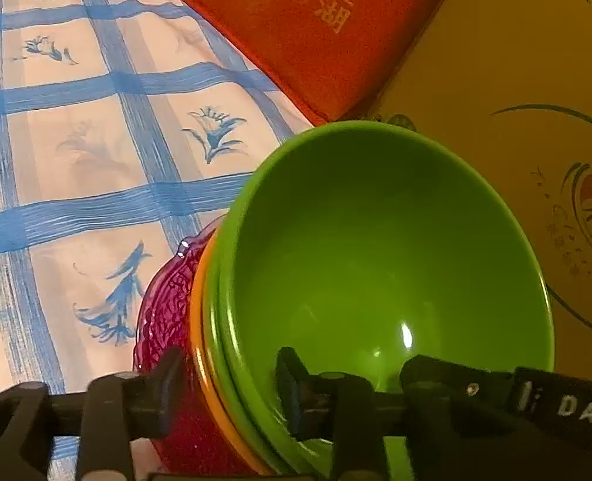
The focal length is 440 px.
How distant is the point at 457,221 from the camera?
0.193m

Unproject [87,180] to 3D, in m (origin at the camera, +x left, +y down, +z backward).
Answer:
(0.135, -0.041, -0.262)

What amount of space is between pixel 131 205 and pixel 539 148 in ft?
0.884

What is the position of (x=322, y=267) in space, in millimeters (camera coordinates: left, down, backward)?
(-12, 12, -197)

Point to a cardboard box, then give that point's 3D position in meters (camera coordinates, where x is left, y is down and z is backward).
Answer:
(567, 142), at (-0.173, -0.061, -0.233)

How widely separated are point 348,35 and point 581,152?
0.654 feet

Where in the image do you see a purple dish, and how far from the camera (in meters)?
(168, 312), 0.191 meters

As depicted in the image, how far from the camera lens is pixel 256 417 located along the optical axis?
0.109 meters

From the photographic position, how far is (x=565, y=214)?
0.243 meters

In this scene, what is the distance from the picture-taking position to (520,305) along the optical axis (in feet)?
0.592

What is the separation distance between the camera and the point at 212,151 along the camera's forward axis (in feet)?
1.045

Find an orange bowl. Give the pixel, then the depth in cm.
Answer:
(206, 377), 12.1 cm

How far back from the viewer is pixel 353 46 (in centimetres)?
32.8

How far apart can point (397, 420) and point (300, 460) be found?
0.031 m

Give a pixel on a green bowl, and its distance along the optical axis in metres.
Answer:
[385,254], 0.205 metres

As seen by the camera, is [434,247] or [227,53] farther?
[227,53]

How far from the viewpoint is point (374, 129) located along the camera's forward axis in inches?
6.61

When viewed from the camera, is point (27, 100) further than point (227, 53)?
No

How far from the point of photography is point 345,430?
79 mm

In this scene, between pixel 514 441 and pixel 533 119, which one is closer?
pixel 514 441

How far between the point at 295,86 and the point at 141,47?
5.66 inches
